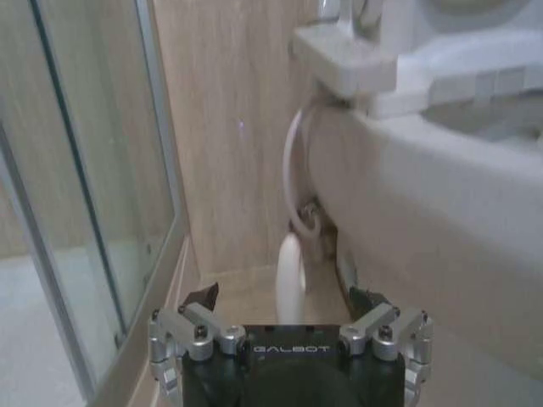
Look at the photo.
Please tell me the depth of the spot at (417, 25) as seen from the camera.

42.9cm

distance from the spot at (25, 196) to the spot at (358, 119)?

44.3cm

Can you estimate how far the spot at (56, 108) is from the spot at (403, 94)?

50.2cm

